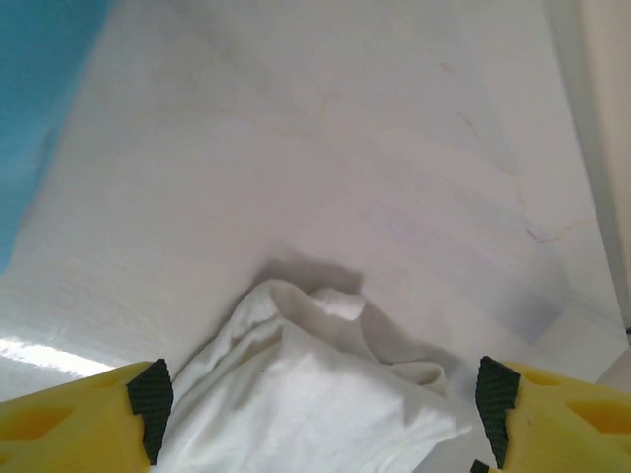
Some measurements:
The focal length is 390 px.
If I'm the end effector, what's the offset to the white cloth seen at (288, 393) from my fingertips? That's 1.7 centimeters to the left, 9.3 centimeters down and 8.0 centimeters forward.
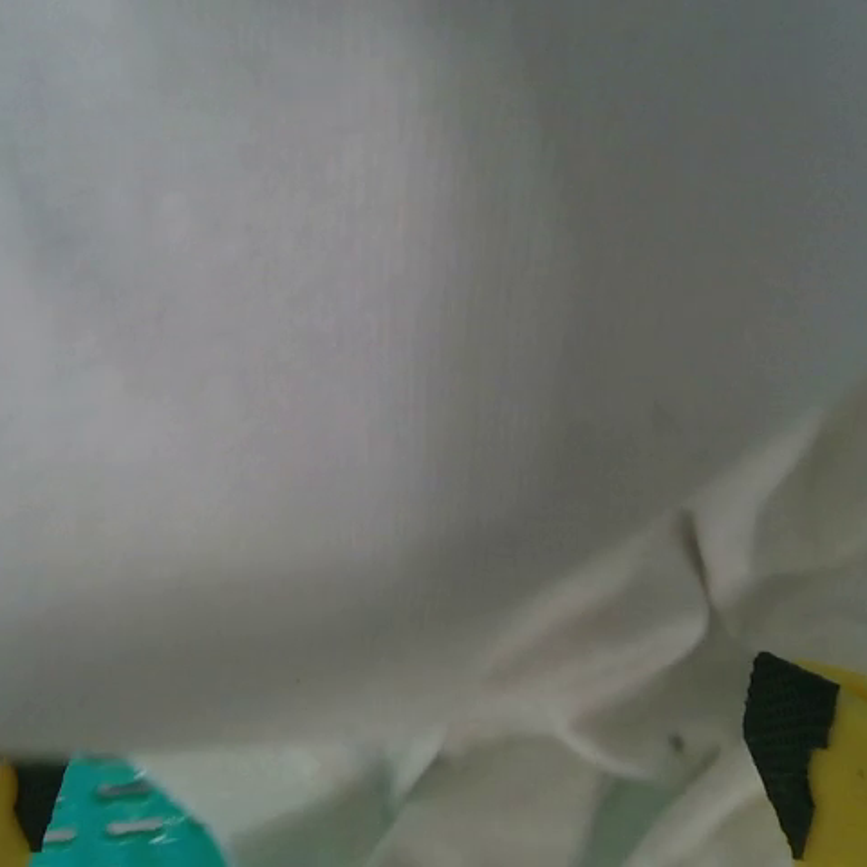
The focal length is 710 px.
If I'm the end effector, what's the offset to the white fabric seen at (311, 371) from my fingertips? That's 1.4 centimeters to the left, 3.5 centimeters up and 2.9 centimeters forward.
